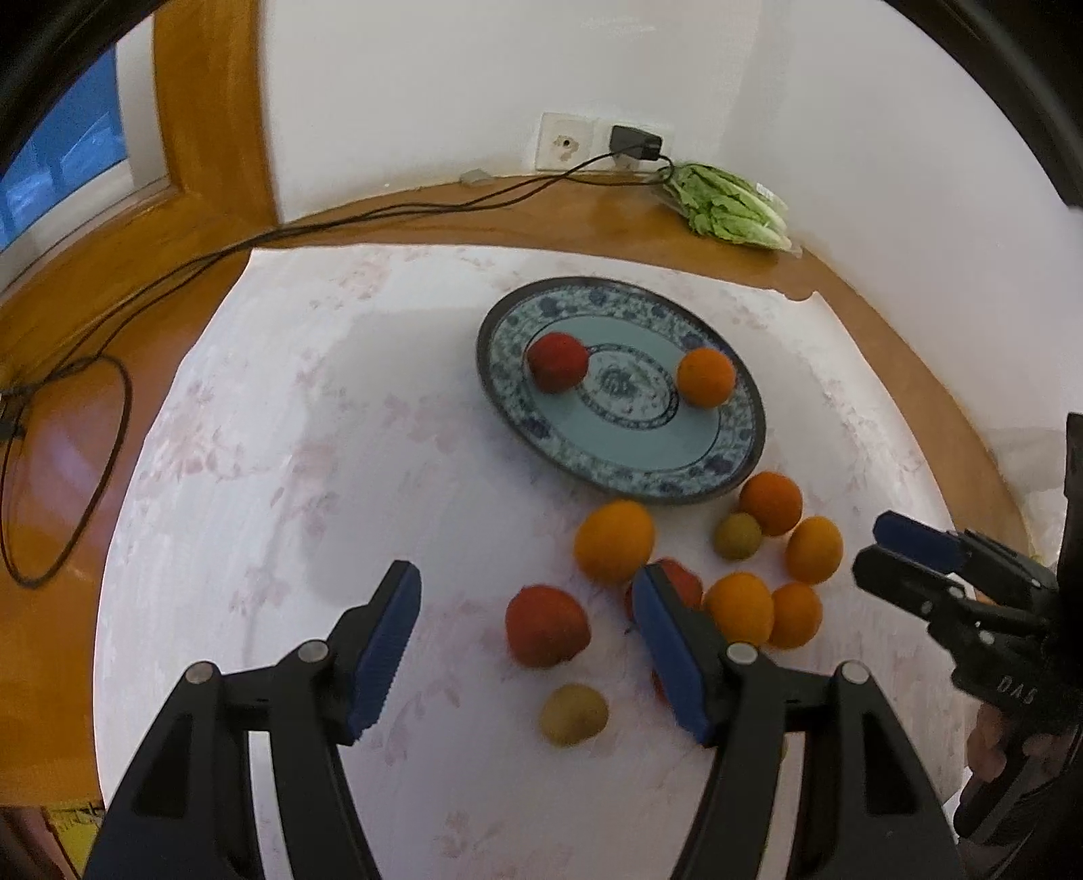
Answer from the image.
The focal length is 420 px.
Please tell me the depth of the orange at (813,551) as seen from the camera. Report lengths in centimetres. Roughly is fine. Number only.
17
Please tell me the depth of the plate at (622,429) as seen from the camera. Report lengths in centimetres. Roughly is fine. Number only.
22
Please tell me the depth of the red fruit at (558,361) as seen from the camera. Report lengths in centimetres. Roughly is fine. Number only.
20
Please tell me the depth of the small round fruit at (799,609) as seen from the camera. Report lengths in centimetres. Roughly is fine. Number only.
15
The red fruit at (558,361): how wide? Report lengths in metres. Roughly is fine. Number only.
0.03
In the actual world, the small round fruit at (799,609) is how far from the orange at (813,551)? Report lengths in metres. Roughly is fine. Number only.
0.04
